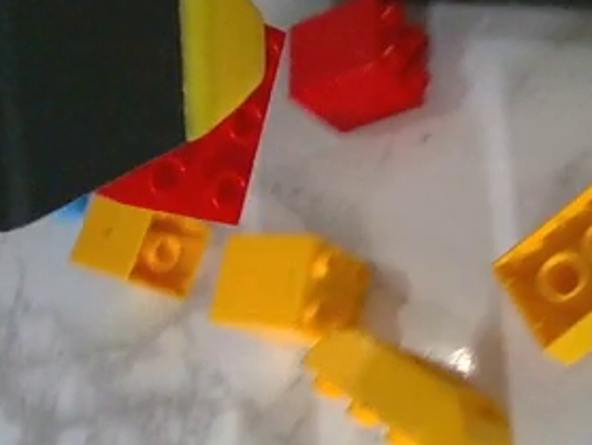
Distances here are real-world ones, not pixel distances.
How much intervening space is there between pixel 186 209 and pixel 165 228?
14.3 centimetres

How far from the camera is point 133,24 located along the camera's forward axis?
0.15 metres

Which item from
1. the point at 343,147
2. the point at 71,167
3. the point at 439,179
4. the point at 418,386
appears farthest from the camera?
the point at 343,147

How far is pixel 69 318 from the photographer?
0.39m

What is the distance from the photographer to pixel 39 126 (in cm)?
14.4

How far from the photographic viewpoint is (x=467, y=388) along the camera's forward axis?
9.37 inches

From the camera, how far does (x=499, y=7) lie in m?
0.29

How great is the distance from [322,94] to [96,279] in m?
0.15

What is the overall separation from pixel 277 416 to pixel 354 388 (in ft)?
0.21

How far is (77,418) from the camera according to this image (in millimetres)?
362

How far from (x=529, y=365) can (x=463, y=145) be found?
8.1 centimetres

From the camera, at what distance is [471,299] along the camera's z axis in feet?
0.86

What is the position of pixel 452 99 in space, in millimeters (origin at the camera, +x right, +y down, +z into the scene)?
(56, -44, 294)

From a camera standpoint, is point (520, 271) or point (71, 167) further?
point (520, 271)

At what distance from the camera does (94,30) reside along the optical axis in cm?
14.7

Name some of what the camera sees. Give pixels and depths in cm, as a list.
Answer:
- slanted yellow lego (409, 405): 22.8 cm

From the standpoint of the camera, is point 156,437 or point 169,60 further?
point 156,437

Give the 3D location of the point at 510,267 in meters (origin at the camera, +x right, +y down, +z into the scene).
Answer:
(0.061, 0.013, 0.235)
